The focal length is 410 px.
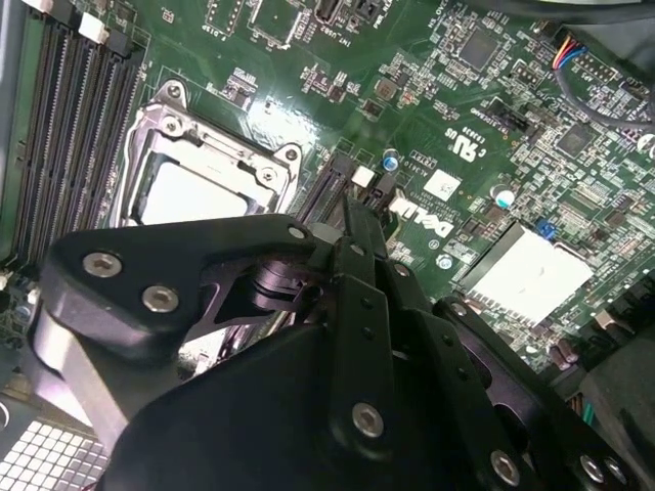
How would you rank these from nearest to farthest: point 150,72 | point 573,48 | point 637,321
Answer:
point 573,48 < point 150,72 < point 637,321

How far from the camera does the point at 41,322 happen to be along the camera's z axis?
7.2cm

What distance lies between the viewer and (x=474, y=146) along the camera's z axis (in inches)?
6.91

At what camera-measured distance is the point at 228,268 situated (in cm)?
9.7

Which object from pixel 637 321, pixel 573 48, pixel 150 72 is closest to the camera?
pixel 573 48

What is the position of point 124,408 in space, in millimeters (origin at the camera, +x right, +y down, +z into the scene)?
(-31, 26, 63)

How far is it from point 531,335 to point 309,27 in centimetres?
19.7

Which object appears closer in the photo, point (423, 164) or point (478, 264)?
point (423, 164)

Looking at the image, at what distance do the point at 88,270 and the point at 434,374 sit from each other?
70 millimetres

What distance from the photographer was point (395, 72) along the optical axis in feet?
0.532

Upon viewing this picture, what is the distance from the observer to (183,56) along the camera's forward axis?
0.164 meters

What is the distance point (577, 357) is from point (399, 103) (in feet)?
0.560

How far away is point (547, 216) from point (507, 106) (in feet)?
0.192

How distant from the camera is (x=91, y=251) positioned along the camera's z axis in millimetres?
75

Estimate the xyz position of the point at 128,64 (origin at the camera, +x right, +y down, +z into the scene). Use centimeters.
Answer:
(-8.0, -7.2, 16.3)

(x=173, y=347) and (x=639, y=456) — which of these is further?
(x=639, y=456)

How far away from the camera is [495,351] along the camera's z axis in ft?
0.364

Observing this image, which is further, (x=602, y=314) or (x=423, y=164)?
(x=602, y=314)

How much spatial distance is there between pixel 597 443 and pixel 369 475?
64 mm

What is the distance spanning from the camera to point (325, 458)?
0.062 metres

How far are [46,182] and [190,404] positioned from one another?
0.608 ft

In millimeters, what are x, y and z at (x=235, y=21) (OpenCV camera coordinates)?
(-35, -85, 156)

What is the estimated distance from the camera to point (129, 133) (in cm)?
17.8
